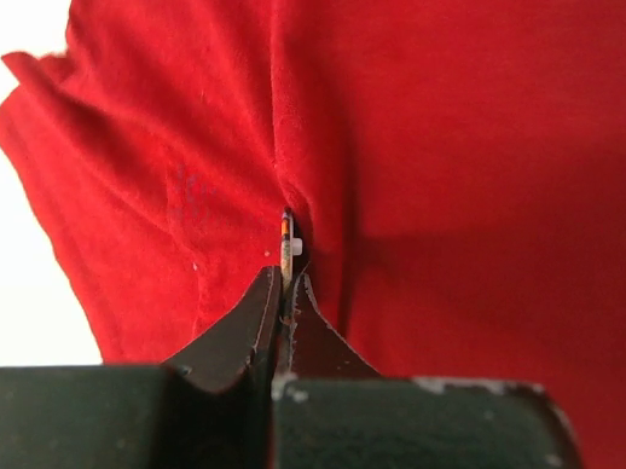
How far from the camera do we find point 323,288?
0.16m

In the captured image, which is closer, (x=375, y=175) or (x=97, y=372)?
(x=97, y=372)

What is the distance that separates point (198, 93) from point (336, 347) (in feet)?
0.41

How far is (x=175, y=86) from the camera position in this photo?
182mm

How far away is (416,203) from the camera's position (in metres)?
0.15

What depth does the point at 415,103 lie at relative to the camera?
141 millimetres

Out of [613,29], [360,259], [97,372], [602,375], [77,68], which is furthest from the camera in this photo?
[77,68]

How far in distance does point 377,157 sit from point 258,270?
0.06 m

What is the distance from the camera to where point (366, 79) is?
0.15 m

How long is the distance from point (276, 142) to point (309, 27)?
37 mm

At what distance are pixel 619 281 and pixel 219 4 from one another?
14.9 cm

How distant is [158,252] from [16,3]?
0.503 ft

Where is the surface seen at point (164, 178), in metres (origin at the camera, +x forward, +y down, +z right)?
(0.196, -0.023, -0.062)

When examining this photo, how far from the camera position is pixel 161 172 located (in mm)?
197

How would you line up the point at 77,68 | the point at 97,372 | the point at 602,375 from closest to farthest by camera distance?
the point at 97,372 < the point at 602,375 < the point at 77,68

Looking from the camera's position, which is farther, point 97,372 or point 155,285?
point 155,285

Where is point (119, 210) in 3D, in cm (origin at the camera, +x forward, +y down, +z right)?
(21.4, -1.1, -8.9)

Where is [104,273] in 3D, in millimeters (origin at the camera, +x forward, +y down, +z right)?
(232, 19, -103)

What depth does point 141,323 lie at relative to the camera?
228mm

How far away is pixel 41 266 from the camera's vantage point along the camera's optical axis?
30.4 cm

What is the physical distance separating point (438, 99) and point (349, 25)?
35mm

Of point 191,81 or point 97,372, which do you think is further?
point 191,81

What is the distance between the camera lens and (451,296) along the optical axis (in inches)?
5.98
